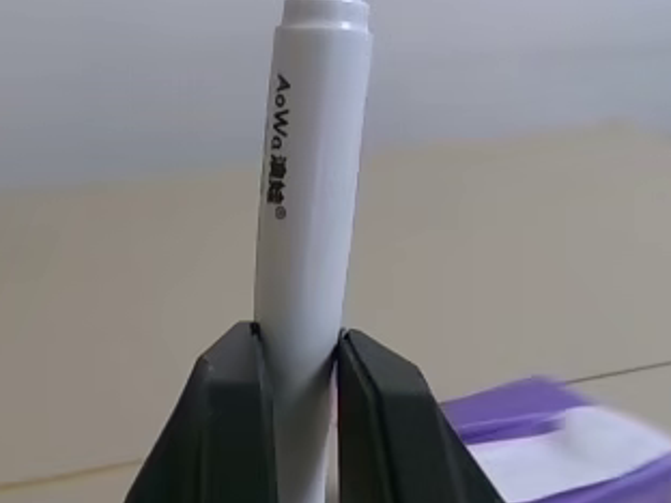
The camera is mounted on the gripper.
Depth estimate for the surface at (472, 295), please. 25.8 inches.
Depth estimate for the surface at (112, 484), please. 17.5 inches.
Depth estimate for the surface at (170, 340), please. 23.2 inches.
